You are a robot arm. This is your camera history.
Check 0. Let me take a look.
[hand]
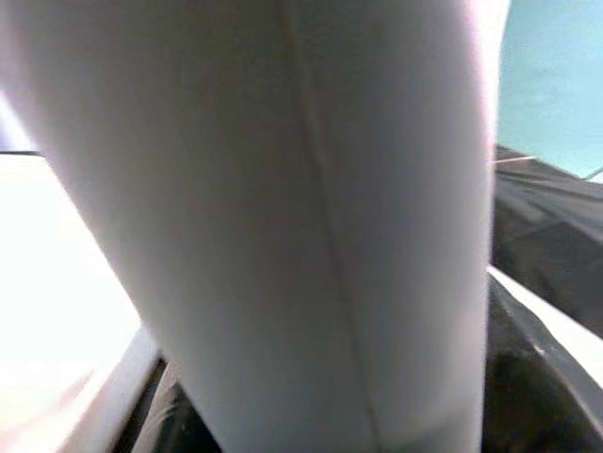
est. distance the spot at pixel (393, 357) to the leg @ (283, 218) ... 1 inch
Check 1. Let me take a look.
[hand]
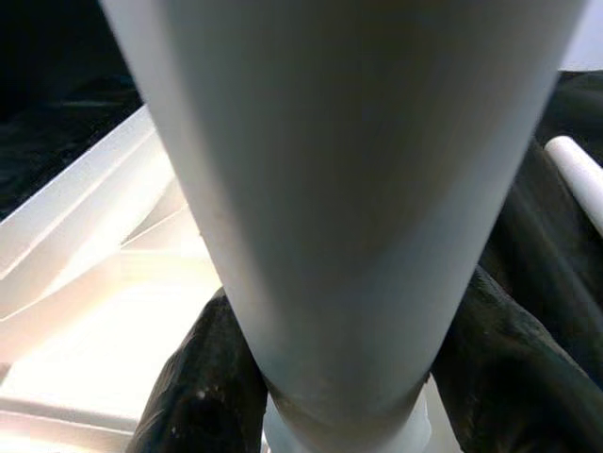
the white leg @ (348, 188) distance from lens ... 2 inches
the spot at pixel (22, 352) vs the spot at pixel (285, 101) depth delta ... 7 inches
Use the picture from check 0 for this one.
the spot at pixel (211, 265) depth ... 2 inches
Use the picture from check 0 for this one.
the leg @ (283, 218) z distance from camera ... 2 inches
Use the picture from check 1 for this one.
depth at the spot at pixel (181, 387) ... 2 inches
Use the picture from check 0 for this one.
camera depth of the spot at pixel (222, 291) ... 2 inches
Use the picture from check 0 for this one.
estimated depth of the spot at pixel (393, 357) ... 2 inches
